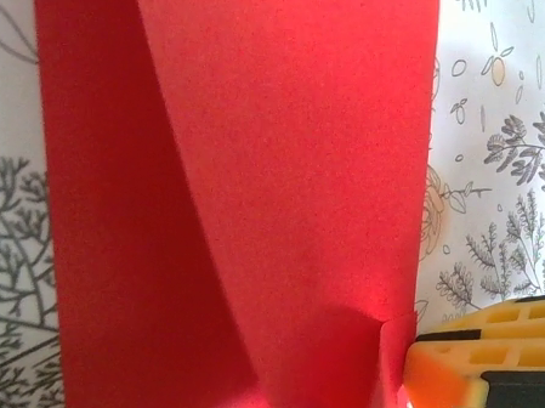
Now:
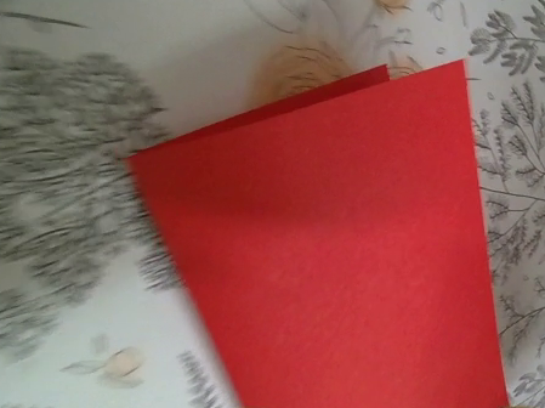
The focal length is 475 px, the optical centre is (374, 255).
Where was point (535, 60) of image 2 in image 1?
[539, 168]
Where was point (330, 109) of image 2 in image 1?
moved
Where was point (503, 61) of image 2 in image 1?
[512, 169]
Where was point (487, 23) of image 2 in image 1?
[502, 129]
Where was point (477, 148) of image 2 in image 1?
[483, 266]
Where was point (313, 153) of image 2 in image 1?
moved
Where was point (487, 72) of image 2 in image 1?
[498, 181]
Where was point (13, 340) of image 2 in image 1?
out of view
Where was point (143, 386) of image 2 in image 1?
out of view
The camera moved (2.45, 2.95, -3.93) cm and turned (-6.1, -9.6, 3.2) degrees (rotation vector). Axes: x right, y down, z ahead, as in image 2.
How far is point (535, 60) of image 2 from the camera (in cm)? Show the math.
In image 1: (539, 168)
Lens distortion: small
Corrected for the turn = (539, 168) rotated by (6.1, 9.6, -3.2) degrees = (634, 93)
Disparity in x = 634 - 535 = 99 px
Pixels from centre = 634 - 374 = 260 px
Depth = (focal length * move right - pixels from centre * move ahead) / disparity = (475 * 2.45 - 260 * (-3.93)) / 99 = (1163.75 - (-1021.8)) / 99 = 2185.55 / 99 = 22.1 cm
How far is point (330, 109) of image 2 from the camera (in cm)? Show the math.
In image 1: it moved, so can't triangulate
Depth by eye ~ 13.2 cm
